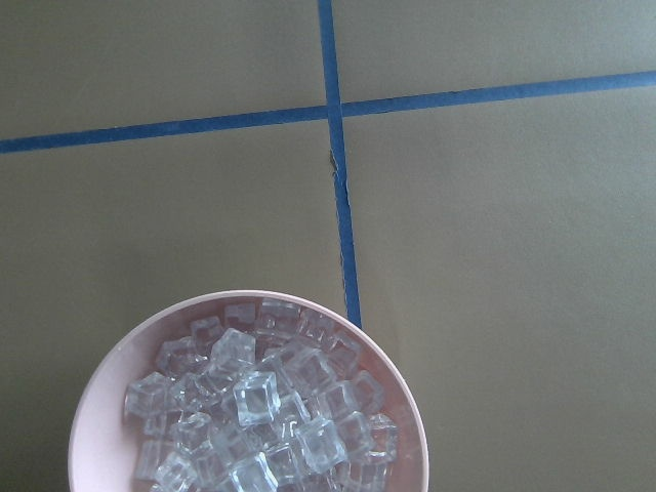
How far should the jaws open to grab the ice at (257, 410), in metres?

Best guess: 0.026 m.

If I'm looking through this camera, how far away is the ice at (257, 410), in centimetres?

Looks like 27.9 cm.

